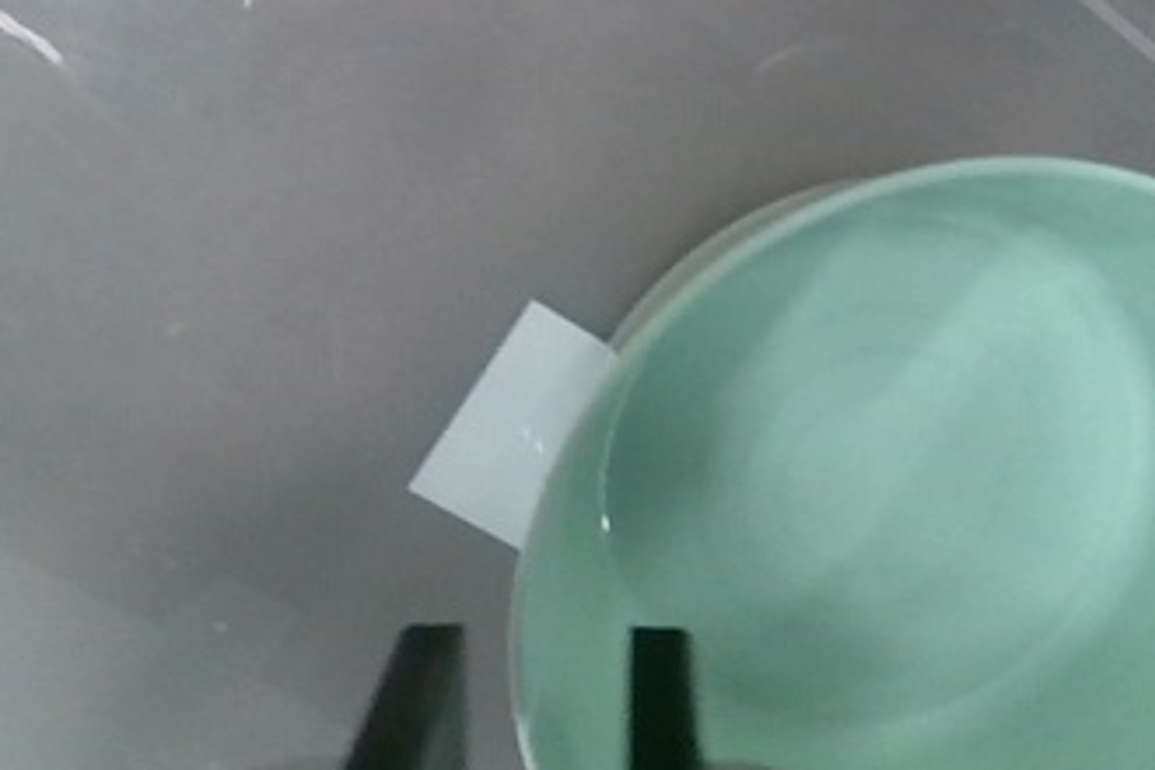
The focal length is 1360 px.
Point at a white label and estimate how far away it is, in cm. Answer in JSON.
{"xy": [505, 428], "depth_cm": 20.5}
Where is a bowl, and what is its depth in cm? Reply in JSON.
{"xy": [1006, 533], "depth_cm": 22.0}
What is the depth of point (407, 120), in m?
0.191
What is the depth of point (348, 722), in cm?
21.2
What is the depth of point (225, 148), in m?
0.188
